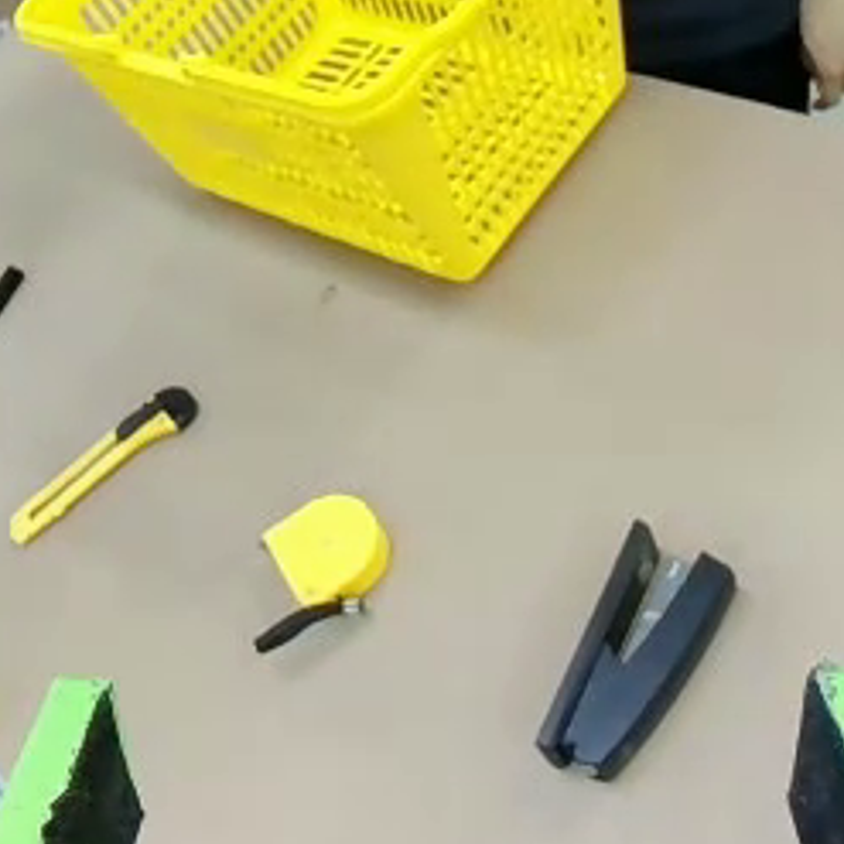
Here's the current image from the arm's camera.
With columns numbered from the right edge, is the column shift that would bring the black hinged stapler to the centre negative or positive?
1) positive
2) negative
1

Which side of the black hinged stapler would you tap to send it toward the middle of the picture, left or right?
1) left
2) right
2

